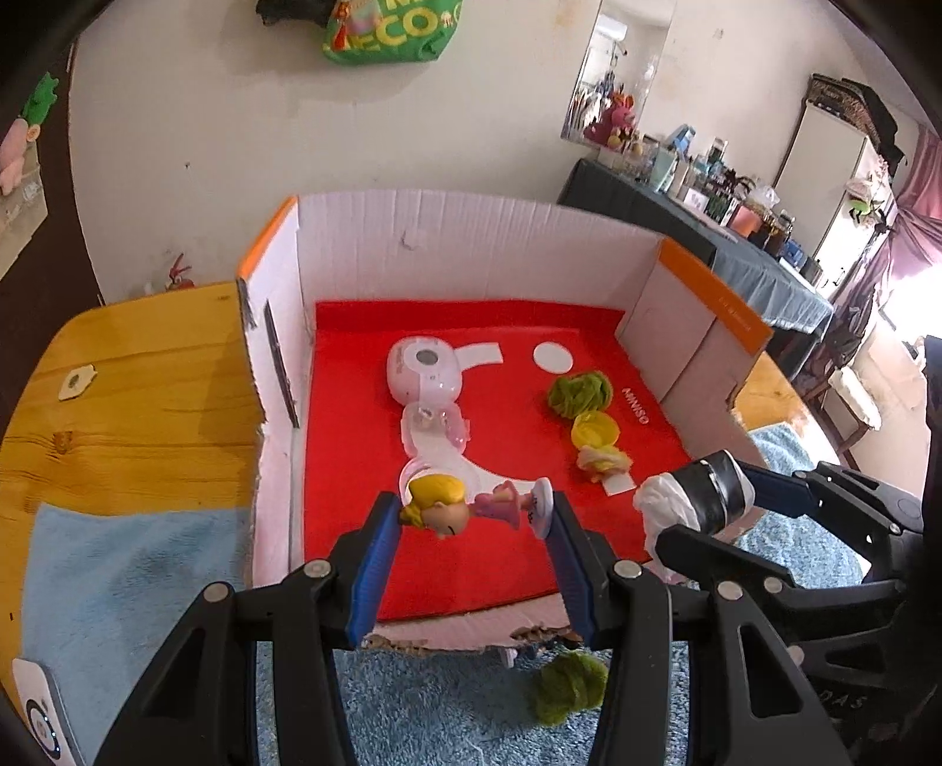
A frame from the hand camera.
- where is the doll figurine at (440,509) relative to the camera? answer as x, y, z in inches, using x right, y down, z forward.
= (-0.4, 1.2, 4.3)
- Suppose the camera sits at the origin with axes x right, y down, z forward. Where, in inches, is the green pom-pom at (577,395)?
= (2.6, -0.3, 8.8)
